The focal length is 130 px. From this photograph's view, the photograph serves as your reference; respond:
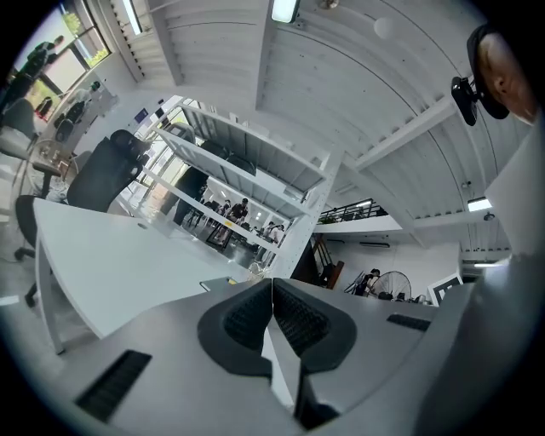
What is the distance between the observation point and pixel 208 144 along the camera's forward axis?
123.8 centimetres

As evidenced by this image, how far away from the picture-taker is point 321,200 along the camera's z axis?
120.3 centimetres

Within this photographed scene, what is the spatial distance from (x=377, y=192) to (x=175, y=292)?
3034mm

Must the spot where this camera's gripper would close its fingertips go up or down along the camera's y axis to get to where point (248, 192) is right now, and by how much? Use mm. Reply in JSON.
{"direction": "up", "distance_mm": 351}

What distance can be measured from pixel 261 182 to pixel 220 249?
9.369ft

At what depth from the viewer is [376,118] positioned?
1.209m

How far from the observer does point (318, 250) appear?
614.9 centimetres

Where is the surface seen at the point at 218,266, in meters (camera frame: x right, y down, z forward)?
(-0.527, 0.488, 1.141)

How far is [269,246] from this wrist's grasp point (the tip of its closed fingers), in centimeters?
96.6

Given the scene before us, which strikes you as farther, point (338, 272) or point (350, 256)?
point (350, 256)

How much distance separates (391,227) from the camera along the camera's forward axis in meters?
2.913

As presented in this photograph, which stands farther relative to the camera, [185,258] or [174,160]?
[174,160]

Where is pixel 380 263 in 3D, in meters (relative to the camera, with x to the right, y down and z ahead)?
(3.832, 1.725, 3.683)

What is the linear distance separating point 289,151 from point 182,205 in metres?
1.733

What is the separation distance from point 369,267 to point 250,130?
218.81 inches

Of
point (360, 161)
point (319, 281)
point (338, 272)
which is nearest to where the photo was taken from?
point (360, 161)

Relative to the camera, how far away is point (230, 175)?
135.3 cm

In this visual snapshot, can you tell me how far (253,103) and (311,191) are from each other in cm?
175.8

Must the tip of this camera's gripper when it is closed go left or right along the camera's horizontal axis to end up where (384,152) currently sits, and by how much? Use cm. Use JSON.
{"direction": "right", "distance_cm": 158.4}

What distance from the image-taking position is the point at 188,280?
421 millimetres

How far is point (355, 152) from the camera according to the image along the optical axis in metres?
1.914

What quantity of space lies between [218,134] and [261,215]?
662.9 centimetres

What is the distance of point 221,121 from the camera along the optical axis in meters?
1.155

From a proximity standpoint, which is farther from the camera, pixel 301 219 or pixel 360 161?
pixel 360 161

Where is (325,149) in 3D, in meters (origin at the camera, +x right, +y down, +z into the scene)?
(0.888, -1.121, 1.957)

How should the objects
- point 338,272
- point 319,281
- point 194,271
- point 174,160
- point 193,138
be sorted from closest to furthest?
point 194,271
point 193,138
point 338,272
point 319,281
point 174,160

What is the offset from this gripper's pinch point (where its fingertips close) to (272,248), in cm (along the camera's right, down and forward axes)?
(-1.0, 22.0, 94.7)
